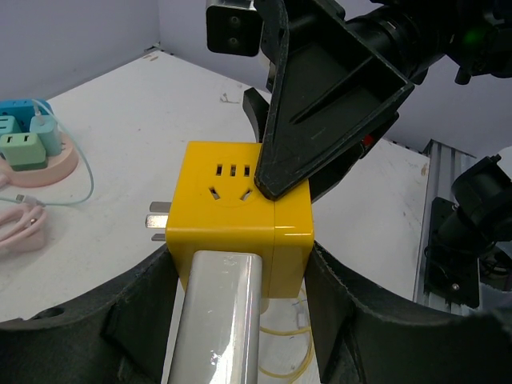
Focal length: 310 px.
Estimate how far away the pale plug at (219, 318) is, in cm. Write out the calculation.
True span: about 2.7 cm
Endpoints: (181, 317), (259, 320)
Span in pixels = sqrt((259 - 181)^2 + (320 - 317)^2) = 78 px
Distance from the camera = focal length * true span / span in pixels = 310 * 2.7 / 78 = 10.7 cm
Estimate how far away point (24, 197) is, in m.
0.355
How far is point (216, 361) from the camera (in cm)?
9.6
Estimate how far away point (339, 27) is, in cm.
14.8
